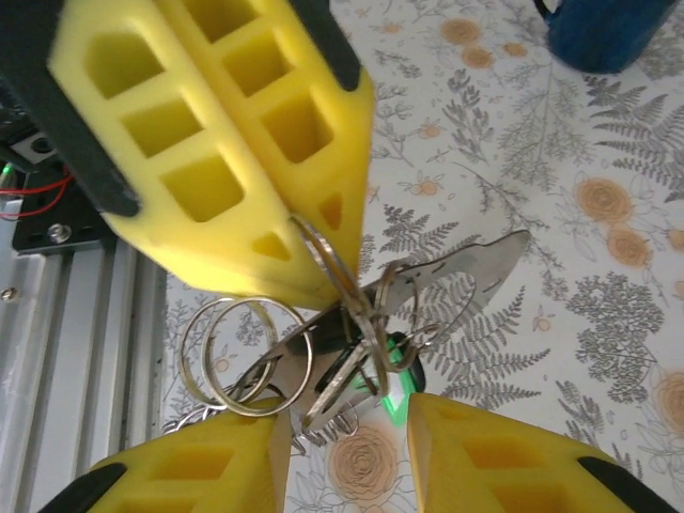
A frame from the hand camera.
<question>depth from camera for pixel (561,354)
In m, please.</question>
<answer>Somewhere near 0.255 meters.</answer>
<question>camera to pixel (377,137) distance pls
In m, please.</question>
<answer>That's 0.342 meters.</answer>
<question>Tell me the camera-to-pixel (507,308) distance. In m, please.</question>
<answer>Pixel (507,308) sits about 0.270 meters away.</answer>
